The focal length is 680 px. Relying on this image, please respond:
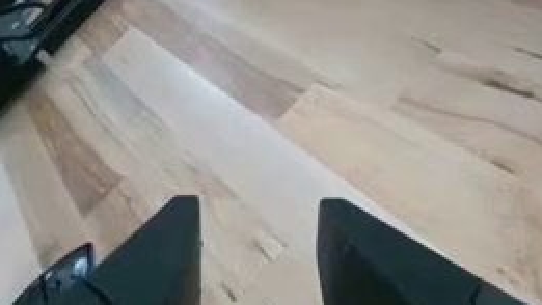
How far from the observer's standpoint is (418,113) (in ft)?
1.141

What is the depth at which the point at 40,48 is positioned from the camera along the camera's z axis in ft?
2.230

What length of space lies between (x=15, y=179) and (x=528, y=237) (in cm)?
43.2

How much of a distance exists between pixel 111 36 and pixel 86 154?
0.160 metres

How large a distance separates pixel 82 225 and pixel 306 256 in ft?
0.645

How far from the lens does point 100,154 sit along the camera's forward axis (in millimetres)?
505

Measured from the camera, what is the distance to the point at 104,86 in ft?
1.880

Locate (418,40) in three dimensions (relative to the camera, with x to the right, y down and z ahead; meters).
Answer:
(0.080, -0.063, 0.381)

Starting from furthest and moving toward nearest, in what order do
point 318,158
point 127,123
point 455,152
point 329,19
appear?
point 127,123 → point 329,19 → point 318,158 → point 455,152

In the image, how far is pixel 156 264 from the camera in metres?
0.079

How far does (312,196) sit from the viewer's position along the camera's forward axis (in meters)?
0.356

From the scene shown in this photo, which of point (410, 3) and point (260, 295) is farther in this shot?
point (410, 3)

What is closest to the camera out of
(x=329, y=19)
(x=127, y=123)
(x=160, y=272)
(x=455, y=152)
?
(x=160, y=272)

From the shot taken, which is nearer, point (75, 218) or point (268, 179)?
point (268, 179)

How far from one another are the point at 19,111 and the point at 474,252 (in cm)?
50.0

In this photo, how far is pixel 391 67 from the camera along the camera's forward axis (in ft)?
1.247

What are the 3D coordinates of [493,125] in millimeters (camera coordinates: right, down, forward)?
(100, -13, 318)

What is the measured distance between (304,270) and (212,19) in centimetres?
26.7

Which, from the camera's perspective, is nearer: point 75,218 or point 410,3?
point 410,3

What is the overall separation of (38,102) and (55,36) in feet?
0.310

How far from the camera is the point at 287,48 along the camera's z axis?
1.469 feet

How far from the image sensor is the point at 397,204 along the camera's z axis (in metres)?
0.322

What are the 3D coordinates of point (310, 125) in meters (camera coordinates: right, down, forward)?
(0.021, -0.016, 0.390)
